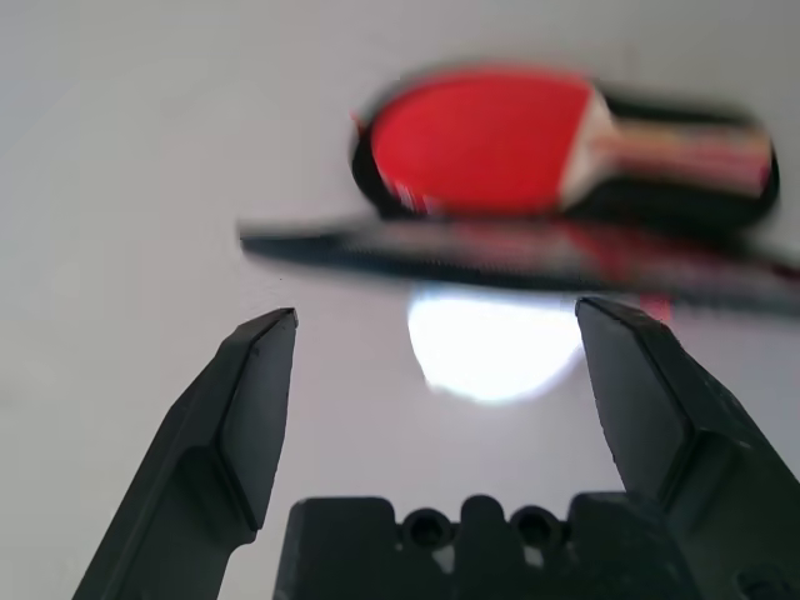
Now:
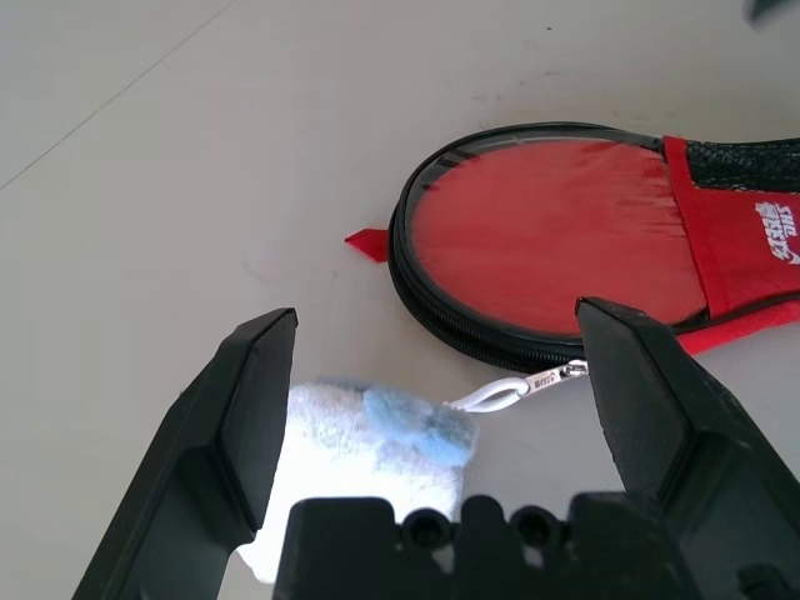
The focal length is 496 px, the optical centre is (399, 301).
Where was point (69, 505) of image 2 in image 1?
hidden
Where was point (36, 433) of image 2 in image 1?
[248, 286]
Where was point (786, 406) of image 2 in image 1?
out of view
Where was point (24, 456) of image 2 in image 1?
[241, 301]
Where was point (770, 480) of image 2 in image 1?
on the gripper
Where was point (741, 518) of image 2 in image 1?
on the gripper
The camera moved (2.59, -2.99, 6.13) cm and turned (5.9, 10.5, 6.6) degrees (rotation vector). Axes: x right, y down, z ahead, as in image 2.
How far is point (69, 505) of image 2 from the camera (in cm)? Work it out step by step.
Match in image 1: hidden, so can't triangulate
Depth by eye ≈ 23.3 cm
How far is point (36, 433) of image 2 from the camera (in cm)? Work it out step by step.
Match in image 1: (248, 286)
Lens distortion: small
Corrected for the turn = (248, 286) rotated by (-5.9, -10.5, -6.6) degrees = (143, 362)
Disparity in x = 143 − 36 = 107 px
Pixels from centre = 143 − 399 = -256 px
Depth = (focal length × move right − pixels from centre × move ahead) / disparity = (496 × 2.59 − (-256) × 6.13) / 107 = (1284.64 − (-1569.28)) / 107 = 2853.92 / 107 = 26.7 cm
